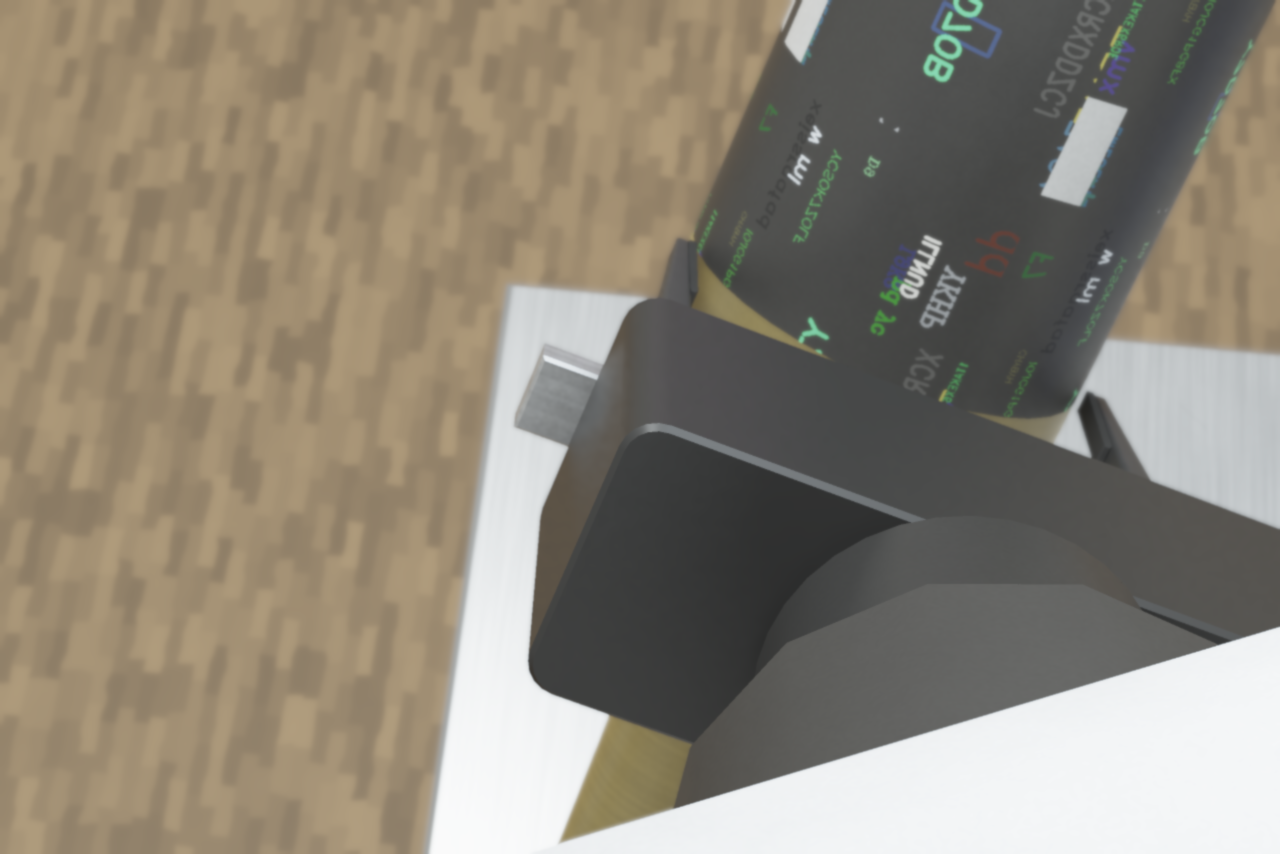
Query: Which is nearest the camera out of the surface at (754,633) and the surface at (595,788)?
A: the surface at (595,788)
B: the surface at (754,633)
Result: B
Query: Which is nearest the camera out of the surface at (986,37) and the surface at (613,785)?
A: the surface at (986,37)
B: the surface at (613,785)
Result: A
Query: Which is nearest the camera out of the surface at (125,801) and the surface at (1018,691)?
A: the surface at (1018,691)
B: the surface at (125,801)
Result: A
